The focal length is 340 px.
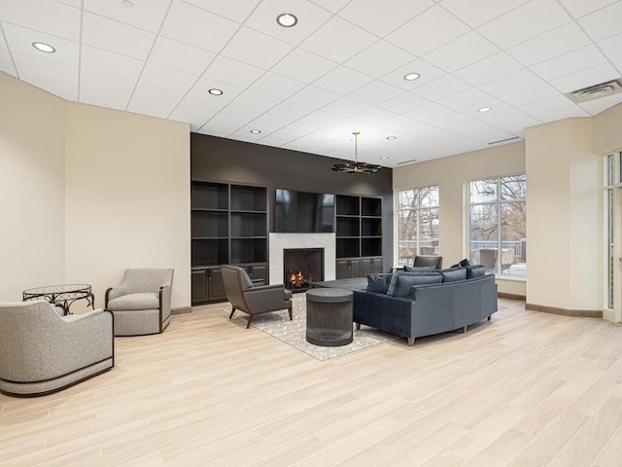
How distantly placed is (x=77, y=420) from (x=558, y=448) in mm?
3439

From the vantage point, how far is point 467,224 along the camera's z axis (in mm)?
8133

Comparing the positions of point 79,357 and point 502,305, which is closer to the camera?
point 79,357

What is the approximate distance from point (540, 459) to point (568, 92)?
4.79m

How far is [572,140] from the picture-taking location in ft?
18.6

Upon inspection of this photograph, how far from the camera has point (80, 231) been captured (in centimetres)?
507

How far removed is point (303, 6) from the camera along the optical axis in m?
2.90

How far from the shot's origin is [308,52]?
11.9ft

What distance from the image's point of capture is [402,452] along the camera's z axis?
2178 mm

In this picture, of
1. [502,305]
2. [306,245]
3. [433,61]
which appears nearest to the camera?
[433,61]

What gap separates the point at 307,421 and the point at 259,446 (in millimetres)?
423

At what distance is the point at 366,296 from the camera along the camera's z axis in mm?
4707

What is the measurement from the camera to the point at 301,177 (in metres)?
8.02

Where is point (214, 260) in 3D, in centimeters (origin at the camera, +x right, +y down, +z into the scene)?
(-201, 56, 698)

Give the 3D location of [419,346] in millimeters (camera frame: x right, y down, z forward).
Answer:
(1358, 1419, 4207)

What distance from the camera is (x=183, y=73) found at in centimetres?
412

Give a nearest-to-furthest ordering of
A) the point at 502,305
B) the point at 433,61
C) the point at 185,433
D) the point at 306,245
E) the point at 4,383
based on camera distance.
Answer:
the point at 185,433 → the point at 4,383 → the point at 433,61 → the point at 502,305 → the point at 306,245

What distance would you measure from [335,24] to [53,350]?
390 cm

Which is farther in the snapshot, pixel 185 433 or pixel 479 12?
pixel 479 12

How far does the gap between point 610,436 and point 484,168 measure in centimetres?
639

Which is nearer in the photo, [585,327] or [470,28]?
[470,28]

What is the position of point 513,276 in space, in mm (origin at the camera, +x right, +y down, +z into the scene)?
(4401, 939, 7293)

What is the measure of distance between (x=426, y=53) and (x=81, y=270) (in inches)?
219
